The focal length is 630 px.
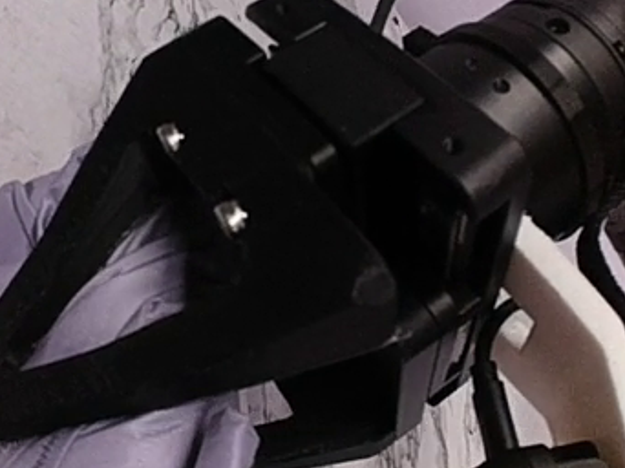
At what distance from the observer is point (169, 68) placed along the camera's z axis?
110mm

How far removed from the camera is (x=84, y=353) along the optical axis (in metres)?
0.09

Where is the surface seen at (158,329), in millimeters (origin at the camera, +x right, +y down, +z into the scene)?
(-23, 15, 92)

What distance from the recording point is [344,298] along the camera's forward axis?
85mm

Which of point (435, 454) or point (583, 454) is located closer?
point (583, 454)

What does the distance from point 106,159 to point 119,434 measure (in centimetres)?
4.8

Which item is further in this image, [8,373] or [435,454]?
[435,454]

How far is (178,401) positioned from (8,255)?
5.5 centimetres

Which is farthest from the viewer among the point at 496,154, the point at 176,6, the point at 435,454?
the point at 435,454

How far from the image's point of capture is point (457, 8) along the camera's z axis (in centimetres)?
66.0

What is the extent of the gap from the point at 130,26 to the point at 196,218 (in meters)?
0.15

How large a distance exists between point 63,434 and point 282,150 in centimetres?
5.6

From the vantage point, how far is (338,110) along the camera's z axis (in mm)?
98

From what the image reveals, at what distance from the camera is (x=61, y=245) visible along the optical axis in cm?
10.4

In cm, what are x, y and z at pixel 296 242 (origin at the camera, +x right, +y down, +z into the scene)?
(-0.2, 0.1, 9.0)

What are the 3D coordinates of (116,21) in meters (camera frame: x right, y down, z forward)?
(-0.075, -0.082, 0.225)

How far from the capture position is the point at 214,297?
91mm

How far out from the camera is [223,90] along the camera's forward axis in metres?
0.10

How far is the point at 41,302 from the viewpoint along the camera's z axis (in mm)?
102

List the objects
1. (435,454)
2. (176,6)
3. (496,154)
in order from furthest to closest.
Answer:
(435,454)
(176,6)
(496,154)

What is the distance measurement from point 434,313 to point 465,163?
0.101 feet

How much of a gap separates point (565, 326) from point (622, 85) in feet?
0.20

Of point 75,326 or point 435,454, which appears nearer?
point 75,326
